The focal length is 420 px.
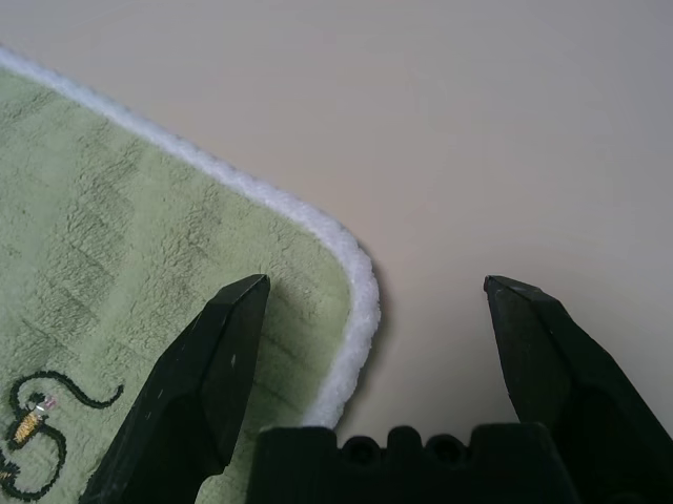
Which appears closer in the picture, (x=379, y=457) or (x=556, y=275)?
(x=379, y=457)

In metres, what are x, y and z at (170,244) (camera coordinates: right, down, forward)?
(-0.056, -0.005, 0.144)

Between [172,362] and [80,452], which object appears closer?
[172,362]

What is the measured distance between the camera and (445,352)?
0.14 m

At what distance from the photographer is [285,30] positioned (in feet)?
0.57

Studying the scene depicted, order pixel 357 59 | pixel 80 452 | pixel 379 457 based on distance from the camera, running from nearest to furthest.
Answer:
1. pixel 379 457
2. pixel 80 452
3. pixel 357 59

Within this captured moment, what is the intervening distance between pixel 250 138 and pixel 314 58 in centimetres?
4.6

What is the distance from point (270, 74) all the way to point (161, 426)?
0.14m

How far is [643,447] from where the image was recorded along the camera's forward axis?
0.218ft

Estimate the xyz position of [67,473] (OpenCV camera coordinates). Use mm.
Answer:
(-79, 64, 123)

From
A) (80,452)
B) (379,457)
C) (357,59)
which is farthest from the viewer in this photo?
(357,59)

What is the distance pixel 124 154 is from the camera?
15.5 centimetres

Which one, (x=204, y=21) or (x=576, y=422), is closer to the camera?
(x=576, y=422)

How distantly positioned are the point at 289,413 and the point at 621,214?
139 millimetres

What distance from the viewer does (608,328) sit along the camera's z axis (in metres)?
0.14

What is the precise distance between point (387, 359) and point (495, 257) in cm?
5.3

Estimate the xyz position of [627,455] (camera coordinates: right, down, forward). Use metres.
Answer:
(0.050, 0.033, 0.070)

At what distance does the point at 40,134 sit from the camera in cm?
15.9

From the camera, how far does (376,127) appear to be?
164 millimetres

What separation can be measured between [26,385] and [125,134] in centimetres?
9.4

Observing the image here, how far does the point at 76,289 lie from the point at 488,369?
0.14 m

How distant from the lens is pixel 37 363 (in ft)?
0.43

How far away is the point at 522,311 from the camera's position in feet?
0.34
